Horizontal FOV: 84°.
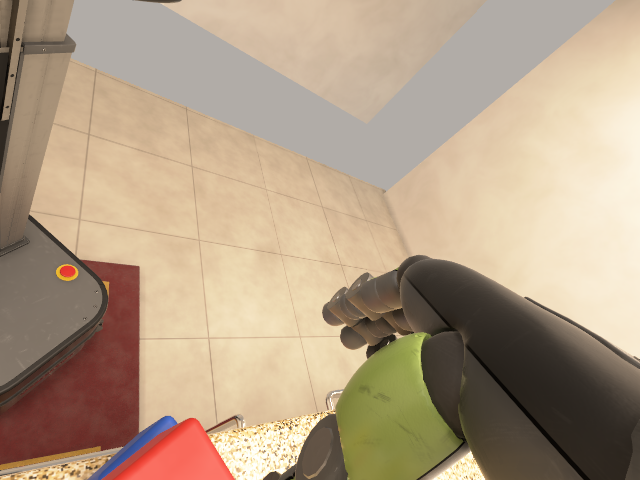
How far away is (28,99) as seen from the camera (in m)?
0.56

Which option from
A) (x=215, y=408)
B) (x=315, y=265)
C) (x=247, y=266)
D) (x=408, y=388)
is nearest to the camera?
(x=408, y=388)

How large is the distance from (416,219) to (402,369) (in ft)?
9.28

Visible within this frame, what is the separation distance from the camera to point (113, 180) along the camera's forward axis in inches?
57.41

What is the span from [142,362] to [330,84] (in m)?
3.00

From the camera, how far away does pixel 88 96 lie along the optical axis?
1.61m

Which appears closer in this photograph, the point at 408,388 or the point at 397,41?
the point at 408,388

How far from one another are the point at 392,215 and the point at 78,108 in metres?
2.24

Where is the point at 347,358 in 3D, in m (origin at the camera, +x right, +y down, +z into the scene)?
(0.137, 0.590, 1.761)

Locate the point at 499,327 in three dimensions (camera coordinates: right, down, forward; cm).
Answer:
(3.9, 1.9, 7.7)

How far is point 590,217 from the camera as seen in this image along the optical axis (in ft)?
6.44

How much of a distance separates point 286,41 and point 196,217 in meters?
2.03

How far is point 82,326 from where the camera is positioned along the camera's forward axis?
2.849 feet

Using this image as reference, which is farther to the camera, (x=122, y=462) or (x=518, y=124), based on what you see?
(x=518, y=124)

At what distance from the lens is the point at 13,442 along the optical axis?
859mm

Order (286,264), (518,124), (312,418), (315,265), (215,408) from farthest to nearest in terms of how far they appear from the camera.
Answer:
(518,124), (315,265), (286,264), (215,408), (312,418)

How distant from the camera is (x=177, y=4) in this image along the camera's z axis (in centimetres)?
251.2

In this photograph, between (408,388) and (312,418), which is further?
(312,418)

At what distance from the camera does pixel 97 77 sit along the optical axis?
5.624 feet

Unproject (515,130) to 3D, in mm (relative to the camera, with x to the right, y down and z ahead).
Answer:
(1298, -727, 2348)

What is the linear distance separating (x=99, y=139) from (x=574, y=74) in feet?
8.63

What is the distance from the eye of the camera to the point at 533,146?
2.25 m

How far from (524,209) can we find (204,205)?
191.4cm
